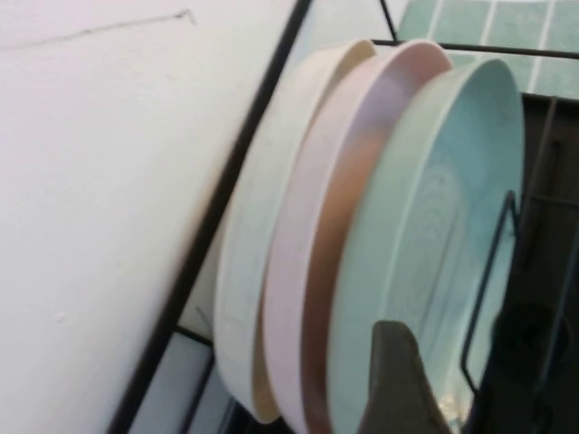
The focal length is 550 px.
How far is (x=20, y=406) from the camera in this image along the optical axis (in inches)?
7.95

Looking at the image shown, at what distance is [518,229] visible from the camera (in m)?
0.321

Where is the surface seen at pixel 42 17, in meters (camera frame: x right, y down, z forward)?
(-0.083, -0.069, 0.186)

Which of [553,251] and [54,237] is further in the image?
[553,251]

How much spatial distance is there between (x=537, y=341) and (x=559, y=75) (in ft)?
0.620

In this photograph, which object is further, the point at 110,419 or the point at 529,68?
the point at 529,68

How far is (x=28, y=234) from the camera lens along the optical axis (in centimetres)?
19.5

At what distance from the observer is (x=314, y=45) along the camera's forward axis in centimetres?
33.2

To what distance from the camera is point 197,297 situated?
0.278 m

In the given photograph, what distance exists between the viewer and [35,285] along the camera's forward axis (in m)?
0.200

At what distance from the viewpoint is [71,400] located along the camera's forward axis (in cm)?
22.2

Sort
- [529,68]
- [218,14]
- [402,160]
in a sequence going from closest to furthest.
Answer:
[402,160] → [218,14] → [529,68]

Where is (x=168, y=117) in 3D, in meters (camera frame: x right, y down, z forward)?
(-0.054, -0.046, 0.242)

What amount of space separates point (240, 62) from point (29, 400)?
177 millimetres

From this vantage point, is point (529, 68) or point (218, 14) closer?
point (218, 14)

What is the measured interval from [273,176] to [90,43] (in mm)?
84

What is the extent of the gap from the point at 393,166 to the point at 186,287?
129 mm

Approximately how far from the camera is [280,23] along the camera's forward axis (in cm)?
29.9

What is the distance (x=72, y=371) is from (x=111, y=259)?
1.81 inches

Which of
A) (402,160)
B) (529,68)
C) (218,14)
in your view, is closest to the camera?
(402,160)

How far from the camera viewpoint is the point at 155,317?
0.255m

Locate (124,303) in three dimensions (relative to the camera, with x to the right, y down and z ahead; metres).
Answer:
(-0.072, 0.035, 0.237)

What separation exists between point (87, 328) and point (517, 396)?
224 millimetres
